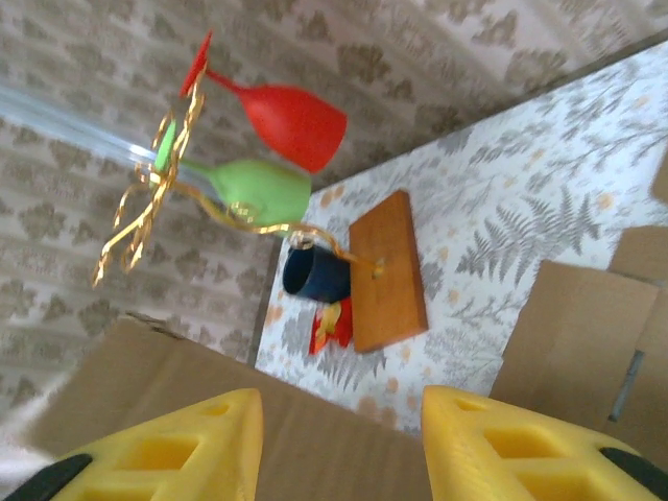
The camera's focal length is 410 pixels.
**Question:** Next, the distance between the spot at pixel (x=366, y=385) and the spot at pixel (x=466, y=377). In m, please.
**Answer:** 0.158 metres

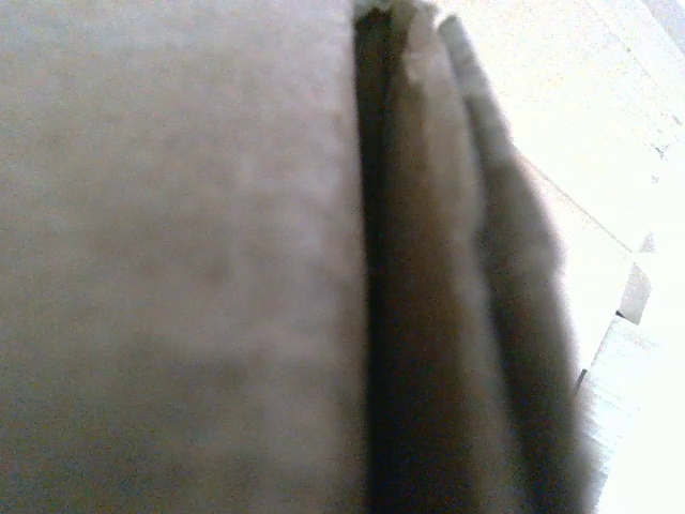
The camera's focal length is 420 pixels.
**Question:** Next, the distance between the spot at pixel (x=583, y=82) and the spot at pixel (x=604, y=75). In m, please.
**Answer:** 0.023 metres

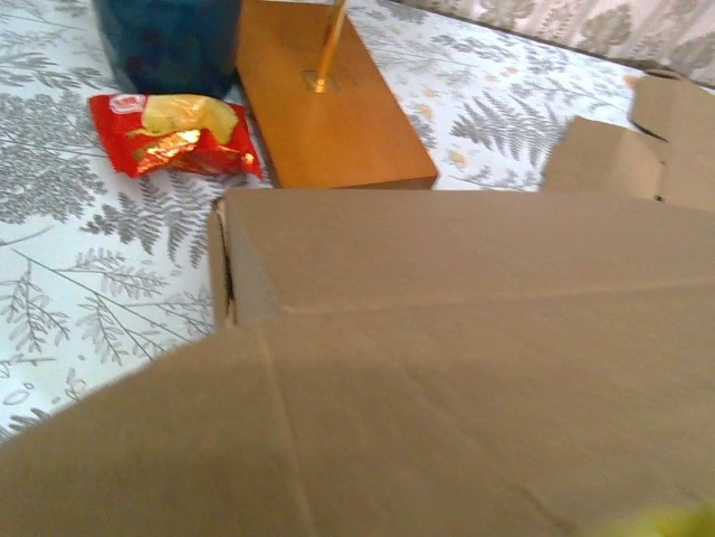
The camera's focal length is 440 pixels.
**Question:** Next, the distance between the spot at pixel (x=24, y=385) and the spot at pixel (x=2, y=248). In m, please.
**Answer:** 0.077 metres

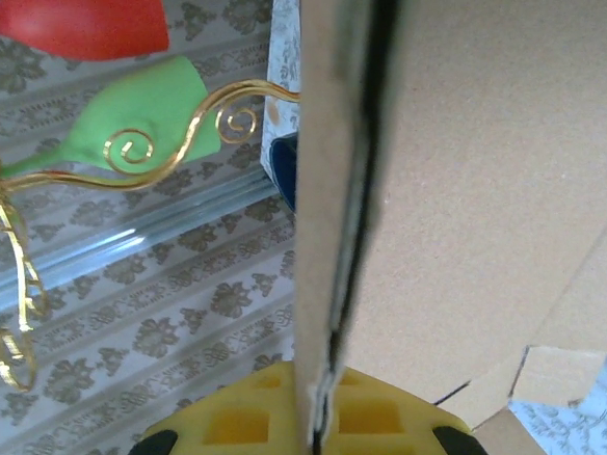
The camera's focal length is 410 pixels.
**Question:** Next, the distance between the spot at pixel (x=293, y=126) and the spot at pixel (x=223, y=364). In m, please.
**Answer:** 0.386 metres

